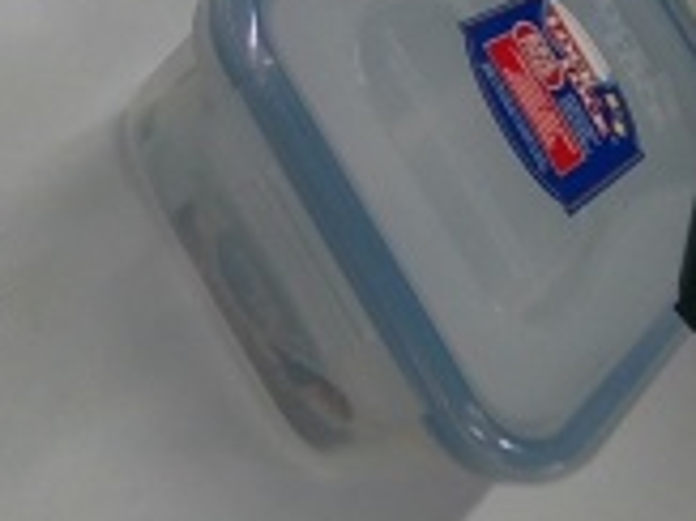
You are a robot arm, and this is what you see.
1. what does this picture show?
a clear plastic food container with a blue-edged lid and a red and blue sticker on top, sitting on a pale surface with something dim inside it.
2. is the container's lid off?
no, it's on
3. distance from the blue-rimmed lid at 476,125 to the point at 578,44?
3.7 centimetres.
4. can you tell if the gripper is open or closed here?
no, not enough of it is visible
